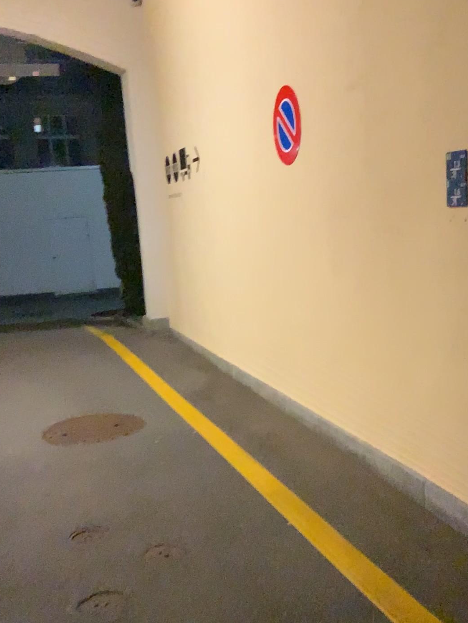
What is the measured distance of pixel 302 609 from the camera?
2.64 meters

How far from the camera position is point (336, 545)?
312cm

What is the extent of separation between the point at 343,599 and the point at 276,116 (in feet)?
10.9

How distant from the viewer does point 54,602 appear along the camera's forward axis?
9.19 ft

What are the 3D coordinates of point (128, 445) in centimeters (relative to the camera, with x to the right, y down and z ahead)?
(-70, 89, 469)

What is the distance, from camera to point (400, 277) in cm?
360

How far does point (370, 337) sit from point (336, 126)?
1.21m

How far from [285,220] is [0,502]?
264cm

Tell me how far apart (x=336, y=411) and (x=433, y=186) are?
1797 mm

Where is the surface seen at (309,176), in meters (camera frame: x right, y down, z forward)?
(0.48, -0.85, 4.56)

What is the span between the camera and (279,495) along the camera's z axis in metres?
3.72

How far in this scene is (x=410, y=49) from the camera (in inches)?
128

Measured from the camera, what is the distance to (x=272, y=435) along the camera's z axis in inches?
185

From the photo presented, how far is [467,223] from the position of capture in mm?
3013

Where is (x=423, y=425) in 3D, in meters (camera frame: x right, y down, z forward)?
(0.94, 0.56, 3.54)

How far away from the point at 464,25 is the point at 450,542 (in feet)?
6.97

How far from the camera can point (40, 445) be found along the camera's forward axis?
15.8 ft

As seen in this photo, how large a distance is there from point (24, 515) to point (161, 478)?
31.4 inches
